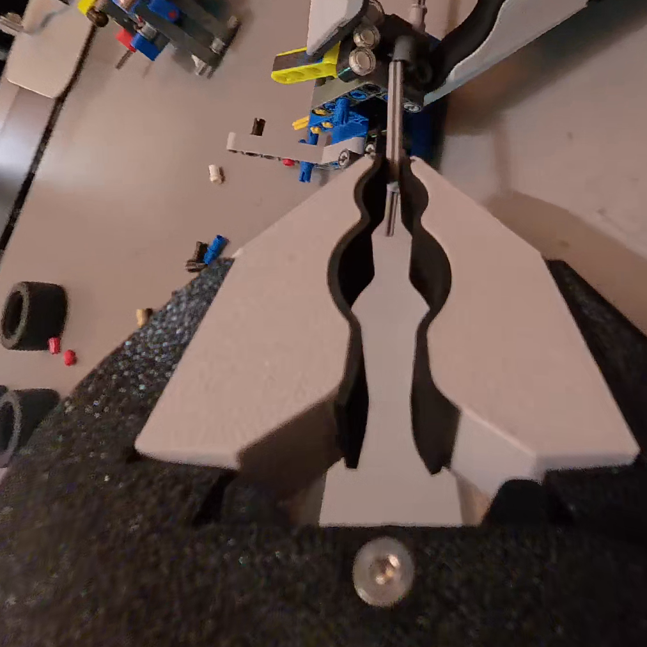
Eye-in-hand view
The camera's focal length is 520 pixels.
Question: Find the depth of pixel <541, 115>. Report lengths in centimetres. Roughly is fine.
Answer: Pixel <541, 115> sits about 15 centimetres away.

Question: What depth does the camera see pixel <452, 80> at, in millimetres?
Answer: 147 millimetres, roughly.

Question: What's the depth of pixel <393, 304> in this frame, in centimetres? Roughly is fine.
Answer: Close to 19 centimetres.

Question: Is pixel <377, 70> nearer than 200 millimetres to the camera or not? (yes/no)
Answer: yes

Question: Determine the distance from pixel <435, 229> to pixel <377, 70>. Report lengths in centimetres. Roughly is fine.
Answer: Straight line: 7 centimetres.

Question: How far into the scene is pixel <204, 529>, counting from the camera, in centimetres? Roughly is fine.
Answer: Its depth is about 6 centimetres.

